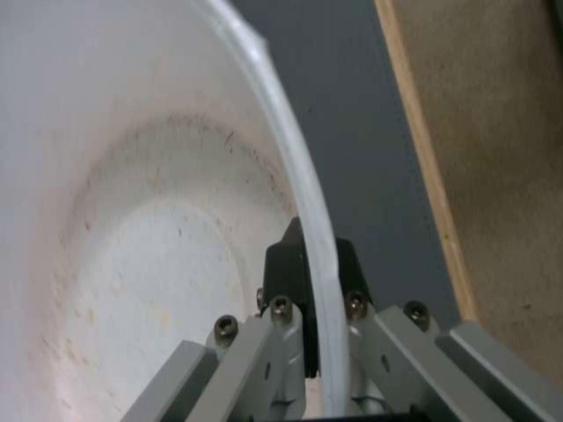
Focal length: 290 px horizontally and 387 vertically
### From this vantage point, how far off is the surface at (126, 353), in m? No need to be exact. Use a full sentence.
The surface at (126, 353) lies at roughly 0.18 m from the camera.

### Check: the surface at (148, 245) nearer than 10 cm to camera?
no

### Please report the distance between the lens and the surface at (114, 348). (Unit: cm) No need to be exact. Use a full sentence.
In camera coordinates, the surface at (114, 348) has a depth of 18 cm.

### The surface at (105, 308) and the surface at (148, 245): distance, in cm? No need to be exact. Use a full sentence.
distance from the surface at (105, 308) to the surface at (148, 245) is roughly 4 cm

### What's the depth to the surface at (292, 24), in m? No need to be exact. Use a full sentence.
The surface at (292, 24) lies at roughly 0.21 m from the camera.

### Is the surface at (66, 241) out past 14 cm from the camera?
yes

